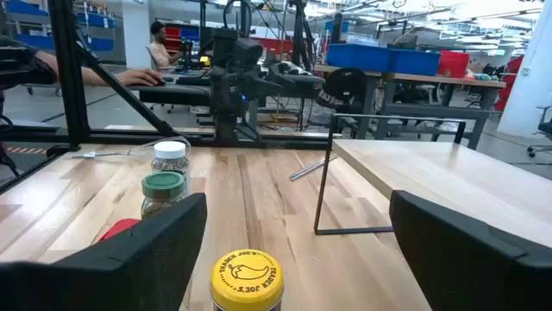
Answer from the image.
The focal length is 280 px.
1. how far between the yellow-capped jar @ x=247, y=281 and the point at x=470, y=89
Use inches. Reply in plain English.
Taking depth into account, the yellow-capped jar @ x=247, y=281 and the point at x=470, y=89 are 156.5 inches apart.
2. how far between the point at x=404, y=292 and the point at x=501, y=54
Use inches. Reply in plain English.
Taking depth into account, the point at x=404, y=292 and the point at x=501, y=54 are 222.8 inches apart.
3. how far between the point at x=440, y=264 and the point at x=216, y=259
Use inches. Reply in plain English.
Taking depth into account, the point at x=440, y=264 and the point at x=216, y=259 are 12.3 inches apart.
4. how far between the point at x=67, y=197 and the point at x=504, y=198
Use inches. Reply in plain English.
Taking depth into account, the point at x=67, y=197 and the point at x=504, y=198 are 22.8 inches apart.
